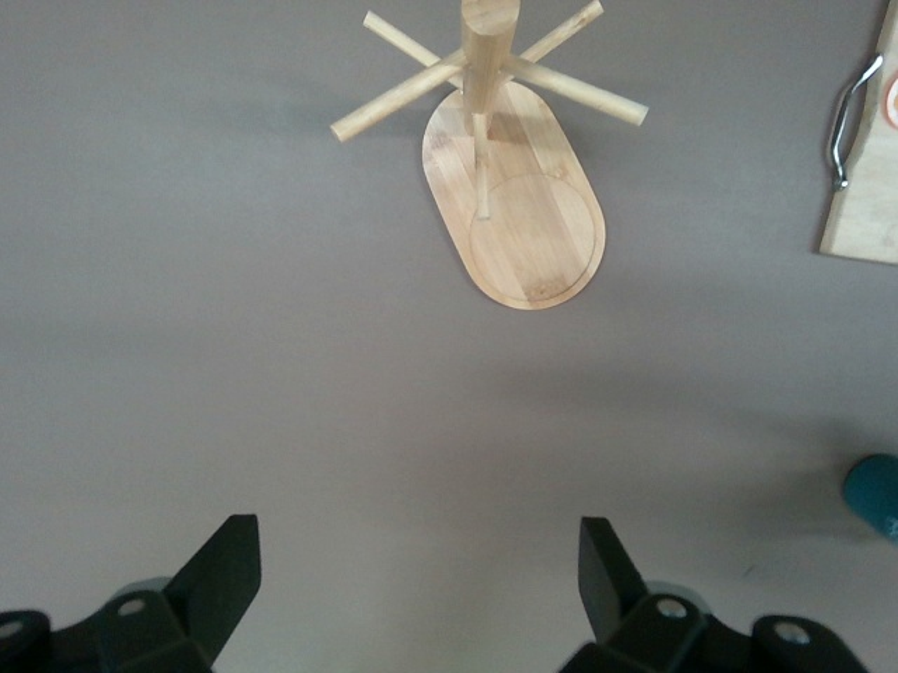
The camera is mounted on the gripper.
Q1. by how far is the mug tree near <518, 211> above or below the gripper axis in the wrist cam image
1. 6 inches down
2. 6 inches up
A1. 2. 6 inches up

Q2. Would the gripper still be short of the mug tree near <518, 211> after advancing 20 inches in the direction it points?
1. Yes
2. No
A2. 2. No

Q3. Relative to the gripper, how far over to the left or right is the mug tree near <518, 211>?
1. 3 inches to the left
2. 3 inches to the right
A3. 2. 3 inches to the right

